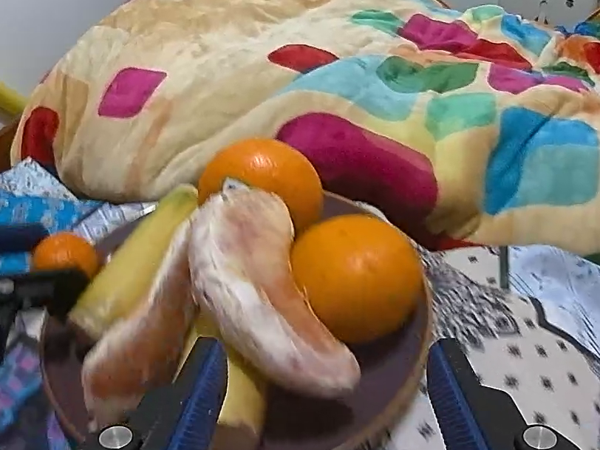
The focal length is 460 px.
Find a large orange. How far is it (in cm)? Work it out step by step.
Location: (359, 273)
Opposite edges: (328, 219), (393, 330)
Size in pixels = sqrt((393 - 328)^2 + (330 - 219)^2) = 129 px
Actual size: about 5.6 cm
Distance from the camera = focal length * actual size / size in pixels = 460 * 5.6 / 129 = 20.0 cm
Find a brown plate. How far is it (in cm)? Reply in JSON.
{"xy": [306, 434], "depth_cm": 16.7}
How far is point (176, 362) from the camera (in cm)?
17.5
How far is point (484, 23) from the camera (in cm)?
78.9
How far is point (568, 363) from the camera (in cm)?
19.7
